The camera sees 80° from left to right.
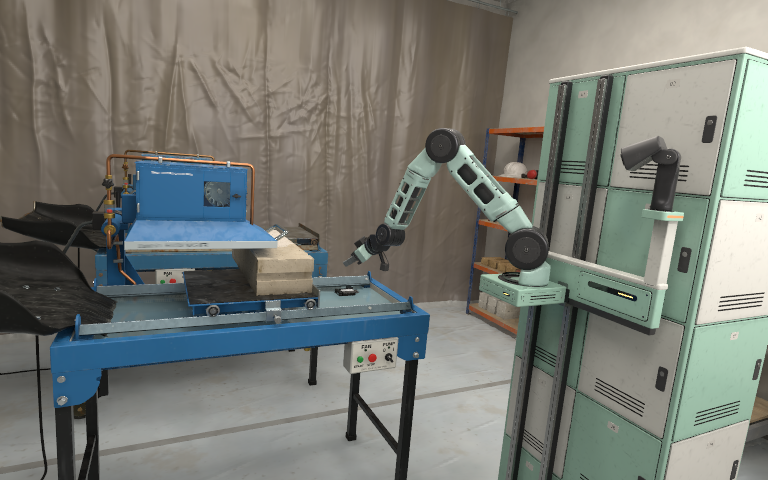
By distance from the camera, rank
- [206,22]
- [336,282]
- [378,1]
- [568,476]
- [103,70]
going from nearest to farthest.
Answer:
[568,476], [336,282], [103,70], [206,22], [378,1]

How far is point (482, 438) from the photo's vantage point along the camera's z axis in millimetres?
2470

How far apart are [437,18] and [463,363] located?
3037 mm

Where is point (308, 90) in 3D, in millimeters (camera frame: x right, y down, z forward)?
(-624, -1236, 3798)

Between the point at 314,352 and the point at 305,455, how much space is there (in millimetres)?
731

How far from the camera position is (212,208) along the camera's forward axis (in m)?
1.559

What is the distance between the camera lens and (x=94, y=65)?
314.8cm

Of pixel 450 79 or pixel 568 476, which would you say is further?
pixel 450 79

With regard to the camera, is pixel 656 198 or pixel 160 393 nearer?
pixel 656 198

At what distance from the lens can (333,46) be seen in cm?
381.3

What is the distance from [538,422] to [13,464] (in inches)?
86.92

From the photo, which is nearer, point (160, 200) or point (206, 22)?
point (160, 200)

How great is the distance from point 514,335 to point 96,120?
12.082ft

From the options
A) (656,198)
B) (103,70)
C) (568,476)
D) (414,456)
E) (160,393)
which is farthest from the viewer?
(103,70)

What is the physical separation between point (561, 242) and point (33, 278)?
1.828 metres

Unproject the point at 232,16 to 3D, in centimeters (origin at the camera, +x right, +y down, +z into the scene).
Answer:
(-113.7, -167.7, 344.8)

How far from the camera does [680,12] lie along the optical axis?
122.87 inches

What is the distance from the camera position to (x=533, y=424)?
4.992ft

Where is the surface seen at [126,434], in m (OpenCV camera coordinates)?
(-1.270, 0.959, 2.265)

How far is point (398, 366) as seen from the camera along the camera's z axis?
3263 mm

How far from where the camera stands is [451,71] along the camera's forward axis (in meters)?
4.370

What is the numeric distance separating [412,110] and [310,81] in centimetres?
97.9

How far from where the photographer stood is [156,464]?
2.070 metres
